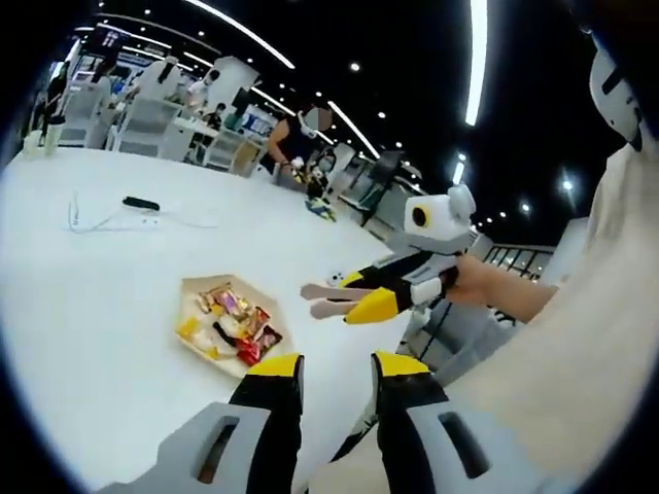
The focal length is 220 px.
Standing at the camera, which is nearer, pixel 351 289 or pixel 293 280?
pixel 351 289

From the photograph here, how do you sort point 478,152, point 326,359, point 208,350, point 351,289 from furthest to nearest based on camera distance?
point 478,152 → point 326,359 → point 208,350 → point 351,289

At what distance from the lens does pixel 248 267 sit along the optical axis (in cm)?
51.0

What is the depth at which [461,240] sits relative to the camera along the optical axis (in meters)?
0.215

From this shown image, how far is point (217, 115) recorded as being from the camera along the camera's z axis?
3089mm

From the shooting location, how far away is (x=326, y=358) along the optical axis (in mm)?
395

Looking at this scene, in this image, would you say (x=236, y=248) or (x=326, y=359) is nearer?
(x=326, y=359)

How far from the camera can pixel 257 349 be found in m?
0.302

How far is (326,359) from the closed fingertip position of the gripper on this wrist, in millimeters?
314

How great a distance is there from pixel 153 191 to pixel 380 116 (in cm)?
473.3

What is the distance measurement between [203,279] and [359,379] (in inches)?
14.02

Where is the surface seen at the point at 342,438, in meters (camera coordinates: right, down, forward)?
(0.013, 0.286, 0.245)

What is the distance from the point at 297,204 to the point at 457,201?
4.016 feet

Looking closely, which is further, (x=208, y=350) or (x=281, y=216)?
(x=281, y=216)

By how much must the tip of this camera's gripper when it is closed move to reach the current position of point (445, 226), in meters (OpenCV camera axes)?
(0.123, -0.078, 0.090)

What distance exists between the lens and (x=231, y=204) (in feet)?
2.512

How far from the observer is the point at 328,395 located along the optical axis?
31.6cm

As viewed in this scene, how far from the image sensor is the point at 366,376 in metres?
0.405

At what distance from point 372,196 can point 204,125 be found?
2847 millimetres

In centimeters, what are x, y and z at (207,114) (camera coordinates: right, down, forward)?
(-230.0, -250.3, 289.3)

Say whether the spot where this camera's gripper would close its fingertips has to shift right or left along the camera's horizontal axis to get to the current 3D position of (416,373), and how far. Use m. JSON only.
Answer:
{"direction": "right", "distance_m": 0.038}

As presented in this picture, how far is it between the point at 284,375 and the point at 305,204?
1441 mm

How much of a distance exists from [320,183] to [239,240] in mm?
1260

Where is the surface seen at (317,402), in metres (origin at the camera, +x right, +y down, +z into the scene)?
(-0.026, 0.241, 0.291)

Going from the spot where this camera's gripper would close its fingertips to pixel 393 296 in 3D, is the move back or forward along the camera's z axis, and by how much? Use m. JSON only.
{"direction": "forward", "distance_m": 0.065}

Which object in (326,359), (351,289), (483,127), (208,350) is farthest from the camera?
(483,127)

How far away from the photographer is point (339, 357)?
41.8 centimetres
